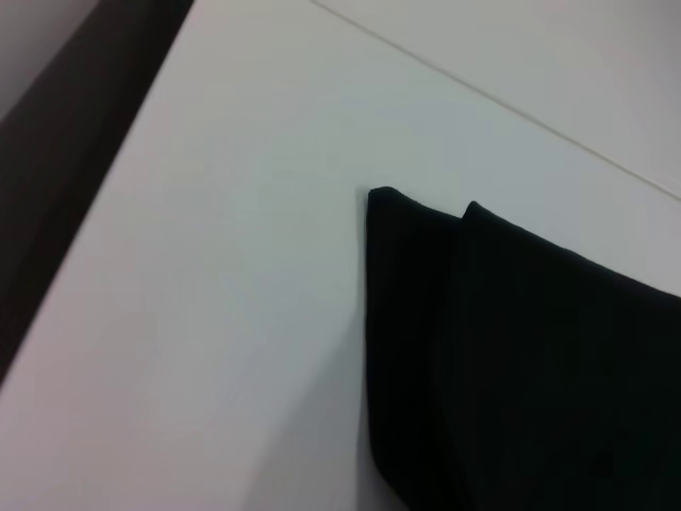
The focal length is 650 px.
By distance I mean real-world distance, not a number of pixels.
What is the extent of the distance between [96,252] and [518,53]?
14.06 inches

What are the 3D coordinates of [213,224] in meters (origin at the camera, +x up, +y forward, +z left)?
(0.014, 0.258, 0.048)

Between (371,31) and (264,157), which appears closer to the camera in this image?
(264,157)

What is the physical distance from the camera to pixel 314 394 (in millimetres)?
236

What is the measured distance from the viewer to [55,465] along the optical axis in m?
0.18

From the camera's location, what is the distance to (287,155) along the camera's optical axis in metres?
0.30

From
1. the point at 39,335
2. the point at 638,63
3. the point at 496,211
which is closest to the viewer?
the point at 39,335

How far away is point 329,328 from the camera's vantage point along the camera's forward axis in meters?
0.26

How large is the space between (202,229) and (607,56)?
0.43 metres

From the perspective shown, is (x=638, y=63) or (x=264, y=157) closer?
(x=264, y=157)

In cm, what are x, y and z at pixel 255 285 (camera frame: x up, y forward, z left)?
(-1.0, 25.1, 3.0)

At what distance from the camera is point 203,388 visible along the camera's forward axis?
0.715 feet

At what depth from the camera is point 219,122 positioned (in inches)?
11.51

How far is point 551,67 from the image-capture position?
1.585 feet

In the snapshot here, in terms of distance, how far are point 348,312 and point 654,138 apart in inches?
13.66

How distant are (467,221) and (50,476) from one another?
0.22m

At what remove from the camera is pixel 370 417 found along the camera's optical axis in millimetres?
241

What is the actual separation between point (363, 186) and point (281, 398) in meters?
0.12

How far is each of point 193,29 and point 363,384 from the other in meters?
0.19

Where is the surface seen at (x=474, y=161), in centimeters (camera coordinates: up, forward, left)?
(5.6, 37.1, -8.0)

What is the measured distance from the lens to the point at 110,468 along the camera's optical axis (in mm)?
191

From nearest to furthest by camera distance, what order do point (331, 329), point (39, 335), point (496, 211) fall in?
point (39, 335) → point (331, 329) → point (496, 211)
